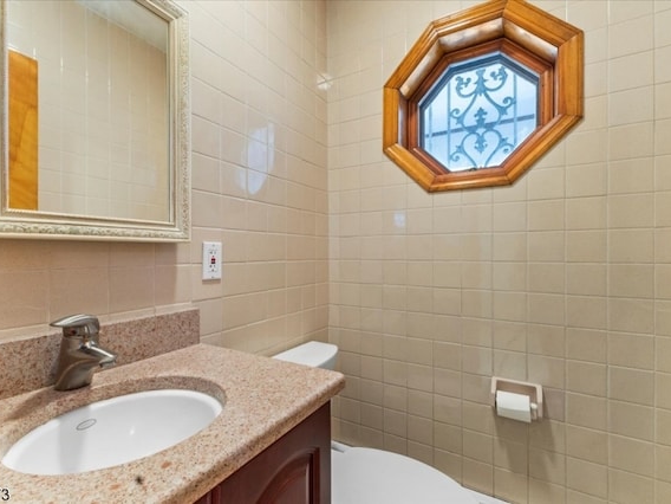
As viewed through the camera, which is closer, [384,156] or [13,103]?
[13,103]

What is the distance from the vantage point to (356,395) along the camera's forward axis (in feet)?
5.53

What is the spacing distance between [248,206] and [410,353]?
97cm

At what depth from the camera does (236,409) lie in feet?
1.98

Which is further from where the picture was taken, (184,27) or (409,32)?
(409,32)

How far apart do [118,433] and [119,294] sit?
0.33 m

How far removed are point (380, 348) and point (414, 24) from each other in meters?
1.51

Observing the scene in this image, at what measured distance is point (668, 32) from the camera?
1141 millimetres

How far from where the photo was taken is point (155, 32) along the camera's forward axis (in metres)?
0.94

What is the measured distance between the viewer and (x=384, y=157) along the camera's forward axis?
5.23ft

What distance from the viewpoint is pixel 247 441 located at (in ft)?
1.66

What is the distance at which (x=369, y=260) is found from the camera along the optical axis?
1.64 meters

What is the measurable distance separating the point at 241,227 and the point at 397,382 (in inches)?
40.0

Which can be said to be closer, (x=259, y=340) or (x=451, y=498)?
(x=451, y=498)

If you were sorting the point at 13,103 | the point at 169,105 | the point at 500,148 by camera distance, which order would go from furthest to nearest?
the point at 500,148 → the point at 169,105 → the point at 13,103

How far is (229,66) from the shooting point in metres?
1.19

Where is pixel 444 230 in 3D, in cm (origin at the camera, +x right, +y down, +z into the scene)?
(47, -10, 147)

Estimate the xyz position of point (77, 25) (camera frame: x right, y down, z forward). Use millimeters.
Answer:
(-627, -549, 787)

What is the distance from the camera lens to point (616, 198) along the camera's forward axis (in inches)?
47.3

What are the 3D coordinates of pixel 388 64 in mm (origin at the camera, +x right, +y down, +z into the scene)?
(246, -886, 1585)

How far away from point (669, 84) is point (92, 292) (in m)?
1.84

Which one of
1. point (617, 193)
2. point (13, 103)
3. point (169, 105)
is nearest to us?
point (13, 103)

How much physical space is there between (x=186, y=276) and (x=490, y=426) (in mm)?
1326
